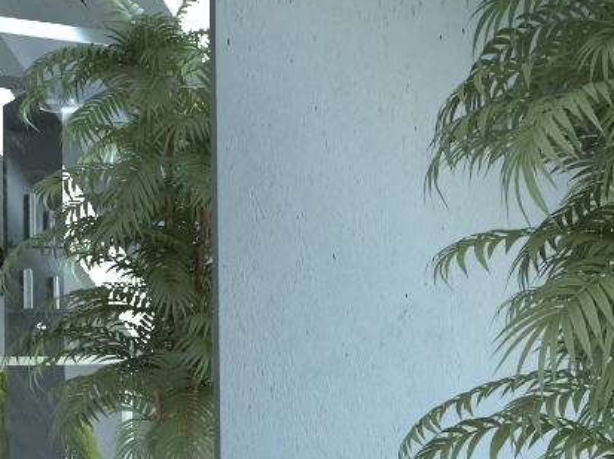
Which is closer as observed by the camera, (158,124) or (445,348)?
(158,124)

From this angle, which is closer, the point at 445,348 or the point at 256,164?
the point at 256,164

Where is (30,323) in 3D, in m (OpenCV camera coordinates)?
(-0.55, 0.19, 2.69)

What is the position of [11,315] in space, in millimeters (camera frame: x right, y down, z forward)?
(-585, 174, 2675)

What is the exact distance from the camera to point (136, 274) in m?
2.81

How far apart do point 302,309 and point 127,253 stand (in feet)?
1.38

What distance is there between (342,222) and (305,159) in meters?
0.17

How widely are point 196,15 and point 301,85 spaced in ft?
0.91

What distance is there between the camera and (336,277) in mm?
3024

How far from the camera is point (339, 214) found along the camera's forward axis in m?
3.04

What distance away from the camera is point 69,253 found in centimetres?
274

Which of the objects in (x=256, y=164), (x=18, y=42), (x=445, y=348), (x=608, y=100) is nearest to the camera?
(x=608, y=100)

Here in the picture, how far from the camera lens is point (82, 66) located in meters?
2.80

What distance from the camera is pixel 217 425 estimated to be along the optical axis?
2862 millimetres

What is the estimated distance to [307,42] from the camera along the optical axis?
3041 millimetres

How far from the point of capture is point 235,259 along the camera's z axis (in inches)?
114

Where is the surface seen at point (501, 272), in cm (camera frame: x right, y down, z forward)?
(48, 11, 325)

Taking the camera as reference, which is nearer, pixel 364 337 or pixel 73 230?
pixel 73 230

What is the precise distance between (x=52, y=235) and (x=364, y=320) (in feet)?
2.45

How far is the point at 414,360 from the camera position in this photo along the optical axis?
311 cm

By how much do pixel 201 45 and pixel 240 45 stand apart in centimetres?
9

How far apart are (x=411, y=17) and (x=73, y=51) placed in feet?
2.75

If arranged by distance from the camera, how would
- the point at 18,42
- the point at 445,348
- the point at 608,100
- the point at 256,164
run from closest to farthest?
the point at 608,100
the point at 18,42
the point at 256,164
the point at 445,348
